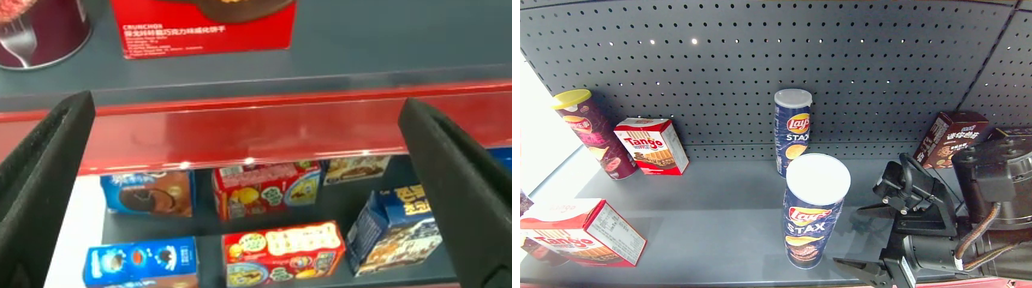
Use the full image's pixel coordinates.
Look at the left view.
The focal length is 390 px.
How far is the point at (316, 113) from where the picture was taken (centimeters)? 21.5 cm
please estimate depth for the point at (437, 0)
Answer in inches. 10.5 in
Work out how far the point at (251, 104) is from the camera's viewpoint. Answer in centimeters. 20.7 cm
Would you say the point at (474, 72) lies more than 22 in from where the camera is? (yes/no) No
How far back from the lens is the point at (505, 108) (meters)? 0.231 m
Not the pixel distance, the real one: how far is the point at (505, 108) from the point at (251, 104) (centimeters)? 14.2 cm
